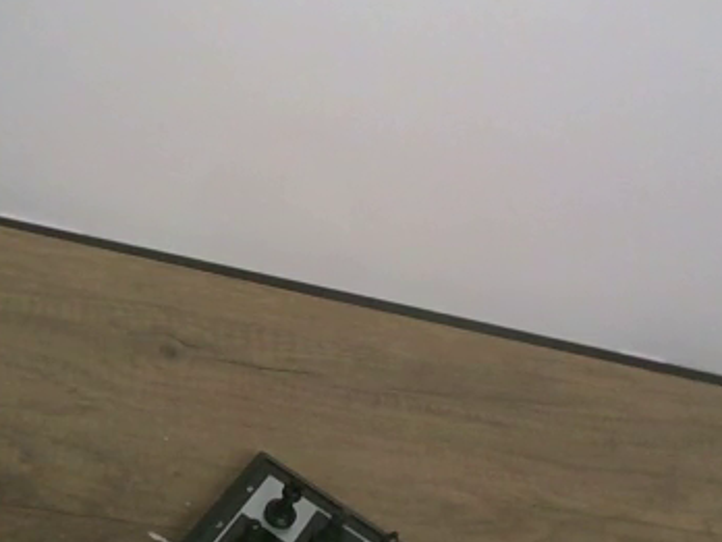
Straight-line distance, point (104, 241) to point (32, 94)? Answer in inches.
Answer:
About 4.8 in apart.
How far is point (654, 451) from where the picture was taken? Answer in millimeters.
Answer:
Close to 629 mm.
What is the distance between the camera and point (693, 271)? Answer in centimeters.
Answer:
Approximately 71.1 cm.
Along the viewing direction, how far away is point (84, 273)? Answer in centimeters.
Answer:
About 55.0 cm from the camera.
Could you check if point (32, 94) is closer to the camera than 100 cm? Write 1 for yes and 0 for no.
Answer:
1
